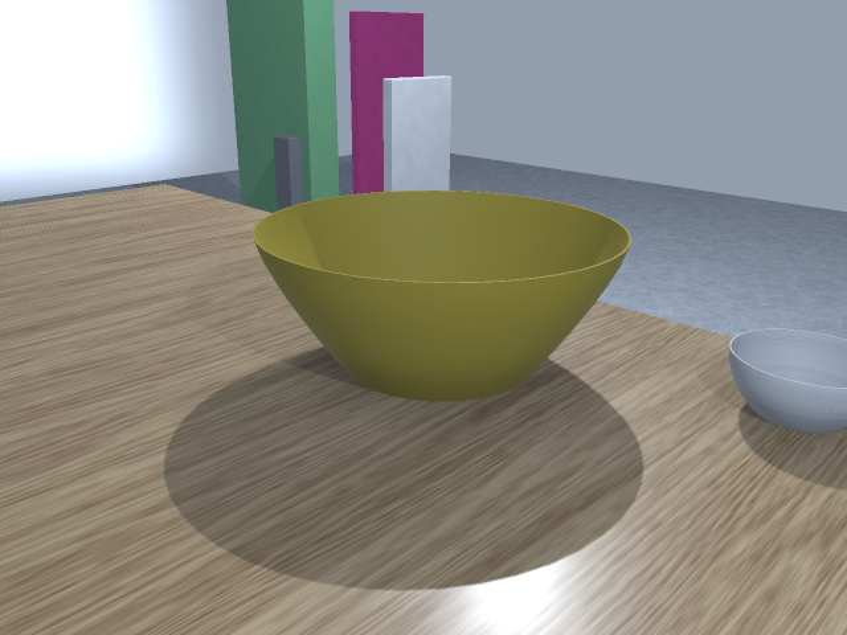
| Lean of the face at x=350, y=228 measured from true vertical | 26 deg |
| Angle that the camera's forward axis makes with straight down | 70 deg |
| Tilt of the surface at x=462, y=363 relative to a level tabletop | 57 deg |
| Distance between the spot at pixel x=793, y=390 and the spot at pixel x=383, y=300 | 24 centimeters |
